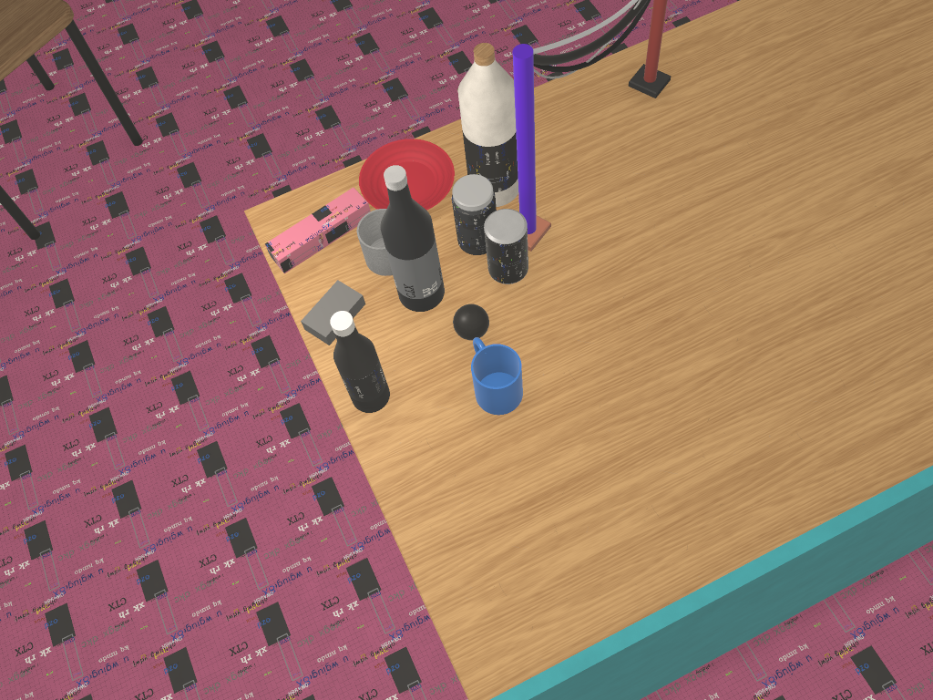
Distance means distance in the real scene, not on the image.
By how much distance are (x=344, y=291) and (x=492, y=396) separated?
32.0 cm

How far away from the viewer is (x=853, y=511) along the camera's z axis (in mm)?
1136

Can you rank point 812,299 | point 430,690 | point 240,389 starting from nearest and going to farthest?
point 812,299, point 430,690, point 240,389

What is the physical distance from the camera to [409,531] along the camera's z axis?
1.314 meters

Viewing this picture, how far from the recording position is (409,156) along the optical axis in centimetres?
162.8

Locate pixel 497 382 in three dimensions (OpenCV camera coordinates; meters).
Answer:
(0.047, 0.050, 1.410)

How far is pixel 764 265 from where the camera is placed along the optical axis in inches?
58.11

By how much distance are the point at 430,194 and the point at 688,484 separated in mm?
655

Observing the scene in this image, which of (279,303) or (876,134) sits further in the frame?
(279,303)

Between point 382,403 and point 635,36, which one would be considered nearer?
point 382,403

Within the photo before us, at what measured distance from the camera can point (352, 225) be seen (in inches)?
61.52

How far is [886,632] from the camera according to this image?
1.811 m

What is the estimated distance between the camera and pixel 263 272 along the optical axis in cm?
232.8

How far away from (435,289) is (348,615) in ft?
2.676

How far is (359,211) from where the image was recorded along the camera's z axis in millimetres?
1547

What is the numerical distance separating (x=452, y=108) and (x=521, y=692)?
1.816 m

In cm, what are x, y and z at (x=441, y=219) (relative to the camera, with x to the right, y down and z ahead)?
(-4.3, -22.3, 156.8)
